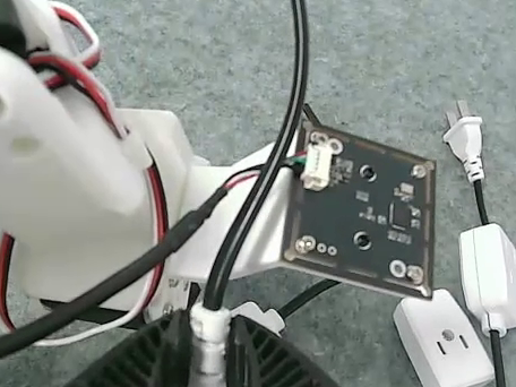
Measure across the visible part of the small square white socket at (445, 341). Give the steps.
True size ≈ 3.4 cm
Edge pixels: (410, 359), (473, 328)
Size in pixels = √((473 − 410)² + (359 − 328)²) = 70 px
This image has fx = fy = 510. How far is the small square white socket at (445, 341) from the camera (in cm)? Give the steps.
Depth = focal length × true size ÷ size in pixels = 510 × 3.4 ÷ 70 = 24.8 cm
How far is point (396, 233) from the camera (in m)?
0.140
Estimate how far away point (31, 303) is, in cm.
26.1
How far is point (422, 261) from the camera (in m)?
0.140
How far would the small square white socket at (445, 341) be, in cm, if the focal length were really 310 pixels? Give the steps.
Depth = focal length × true size ÷ size in pixels = 310 × 3.4 ÷ 70 = 15.1 cm
